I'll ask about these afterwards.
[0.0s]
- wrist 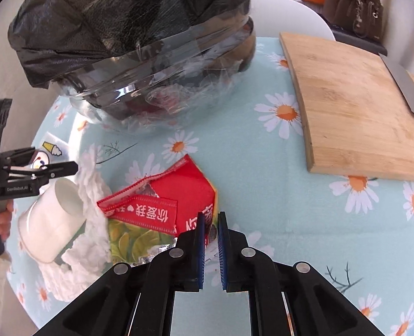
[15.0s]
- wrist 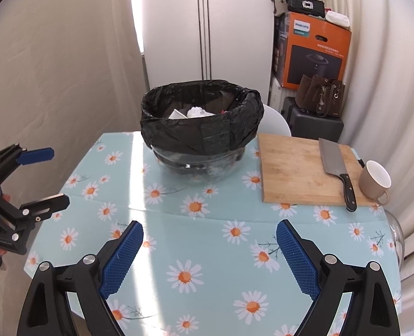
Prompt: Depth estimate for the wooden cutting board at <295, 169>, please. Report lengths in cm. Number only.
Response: 42.7

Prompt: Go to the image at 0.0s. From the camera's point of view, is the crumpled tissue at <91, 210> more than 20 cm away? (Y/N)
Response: N

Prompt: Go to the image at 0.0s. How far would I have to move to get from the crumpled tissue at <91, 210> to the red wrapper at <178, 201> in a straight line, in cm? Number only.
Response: 7.9

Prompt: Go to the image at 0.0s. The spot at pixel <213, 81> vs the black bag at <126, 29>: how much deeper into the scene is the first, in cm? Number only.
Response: 6.9

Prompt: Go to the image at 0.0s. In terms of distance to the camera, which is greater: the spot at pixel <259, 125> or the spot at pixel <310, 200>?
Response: spot at pixel <259, 125>

